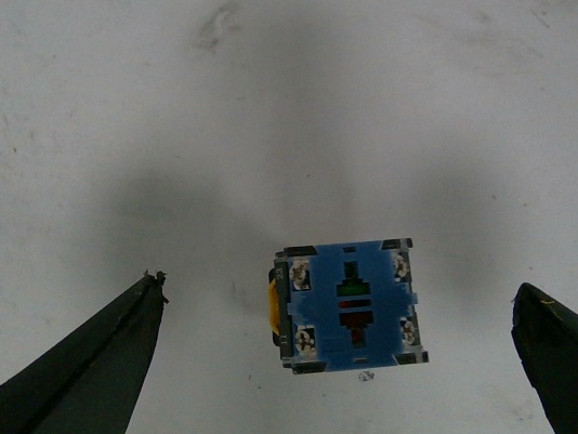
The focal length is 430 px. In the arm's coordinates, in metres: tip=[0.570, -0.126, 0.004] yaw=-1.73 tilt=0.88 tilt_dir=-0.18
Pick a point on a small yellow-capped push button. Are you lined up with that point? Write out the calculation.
Small yellow-capped push button: at (347, 319)
Spot straight below the gripper: (331, 278)
Gap right in the image ≈ 0.005 m
Gap up in the image ≈ -0.009 m
Image right, in the arm's axes = (cos(yaw), sin(yaw)) = (cos(-1.73), sin(-1.73)) = (-0.159, -0.987)
Image up, in the arm's axes = (-sin(yaw), cos(yaw)) = (0.987, -0.159)
Move = gap right * image right + gap up * image up = 0.005 * (-0.159, -0.987) + (-0.009) * (0.987, -0.159) = (-0.010, -0.004) m
New position = tip + move = (0.570, -0.126) + (-0.010, -0.004) = (0.560, -0.130) m
Distance to move = sqrt((-0.010)^2 + (-0.004)^2) = 0.011 m
Lined up (within 0.02 m)? 0.011 < 0.02, so yes
